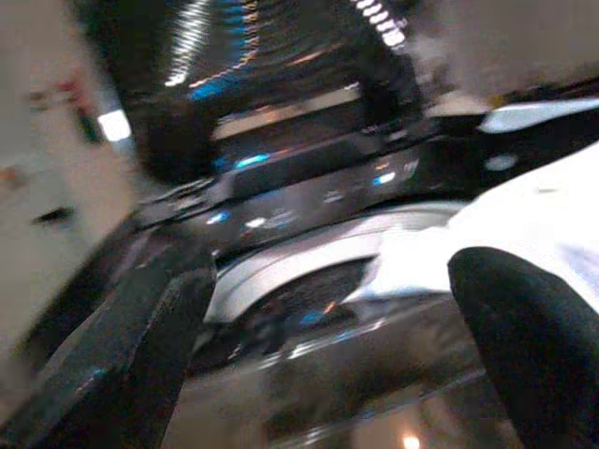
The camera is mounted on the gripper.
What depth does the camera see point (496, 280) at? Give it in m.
Maybe 0.083 meters.
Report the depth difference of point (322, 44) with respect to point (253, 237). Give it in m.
Looks like -0.088 meters.
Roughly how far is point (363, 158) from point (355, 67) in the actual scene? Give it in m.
Close to 0.144 meters.
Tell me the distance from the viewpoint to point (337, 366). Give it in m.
About 0.227 meters.
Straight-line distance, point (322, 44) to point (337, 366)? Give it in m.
~0.470 meters
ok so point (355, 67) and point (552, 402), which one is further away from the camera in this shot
Point (355, 67) sits farther back.
